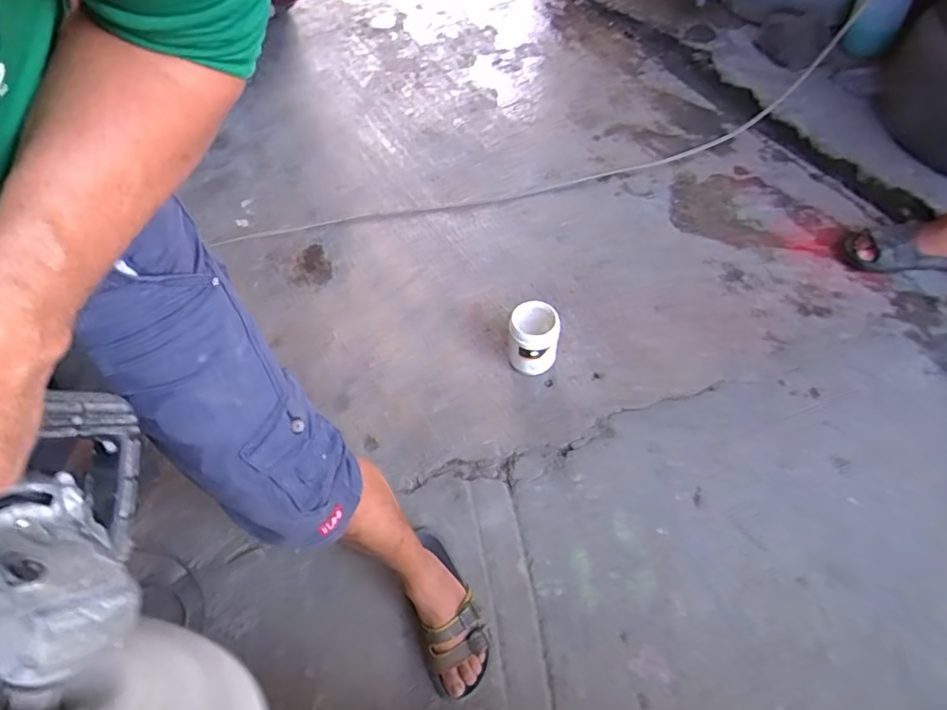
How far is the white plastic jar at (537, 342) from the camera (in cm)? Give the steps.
Edge pixels: (534, 300), (534, 376)
Physical size ≈ 15.9 cm
Size in pixels = 376 - 300 = 76 px
Focal length ≈ 570 px
Distance = focal length * physical size / size in pixels = 570 * 15.9 / 76 = 119.2 cm
